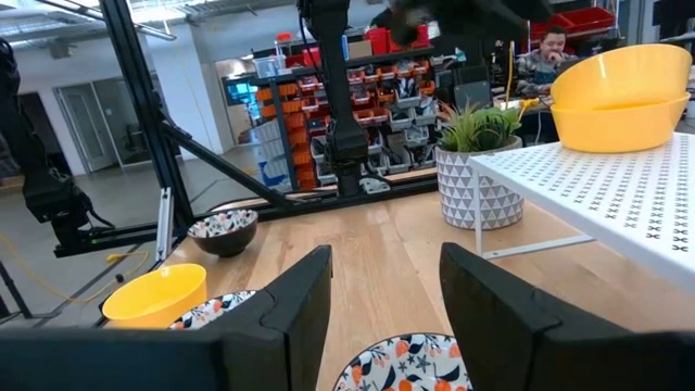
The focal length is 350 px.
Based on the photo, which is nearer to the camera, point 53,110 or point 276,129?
point 276,129

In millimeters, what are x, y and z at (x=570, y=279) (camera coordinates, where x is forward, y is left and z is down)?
(392, -247, 91)

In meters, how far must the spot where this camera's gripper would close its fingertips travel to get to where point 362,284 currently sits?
0.358

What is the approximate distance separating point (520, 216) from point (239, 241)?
1.493 ft

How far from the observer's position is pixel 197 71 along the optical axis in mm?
4684

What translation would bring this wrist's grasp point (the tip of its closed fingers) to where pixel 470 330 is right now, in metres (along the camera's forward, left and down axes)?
(-0.025, -0.018, 0.013)

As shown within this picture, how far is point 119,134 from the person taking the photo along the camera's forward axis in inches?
183.69

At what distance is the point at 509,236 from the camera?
20.03 inches

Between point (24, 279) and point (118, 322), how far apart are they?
3182mm

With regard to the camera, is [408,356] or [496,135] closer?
[408,356]

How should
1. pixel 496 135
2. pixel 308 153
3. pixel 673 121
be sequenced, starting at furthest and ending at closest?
pixel 308 153, pixel 496 135, pixel 673 121

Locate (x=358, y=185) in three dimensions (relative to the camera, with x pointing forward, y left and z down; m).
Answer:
(0.763, -0.019, -0.028)

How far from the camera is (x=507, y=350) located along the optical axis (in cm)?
6.9

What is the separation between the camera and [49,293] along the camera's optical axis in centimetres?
236.7

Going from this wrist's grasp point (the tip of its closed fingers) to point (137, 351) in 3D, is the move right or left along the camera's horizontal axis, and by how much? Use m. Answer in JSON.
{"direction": "left", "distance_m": 0.032}

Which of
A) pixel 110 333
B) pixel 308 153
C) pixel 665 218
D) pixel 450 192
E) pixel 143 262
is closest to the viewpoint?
pixel 110 333

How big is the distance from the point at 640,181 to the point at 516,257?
195 mm

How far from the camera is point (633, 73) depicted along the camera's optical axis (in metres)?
0.332

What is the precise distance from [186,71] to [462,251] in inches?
210.83

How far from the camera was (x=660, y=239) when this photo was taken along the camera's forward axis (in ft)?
0.651

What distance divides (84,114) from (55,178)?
16.109 feet

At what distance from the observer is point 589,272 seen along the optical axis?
0.399 metres

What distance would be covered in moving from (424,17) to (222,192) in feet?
10.716

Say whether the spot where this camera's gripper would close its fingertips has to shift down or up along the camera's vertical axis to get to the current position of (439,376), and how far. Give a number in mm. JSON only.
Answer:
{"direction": "down", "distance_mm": 115}

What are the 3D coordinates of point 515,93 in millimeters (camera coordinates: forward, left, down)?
(2561, -1205, -760)

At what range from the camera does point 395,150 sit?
2370 millimetres

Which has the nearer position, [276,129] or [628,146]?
[628,146]
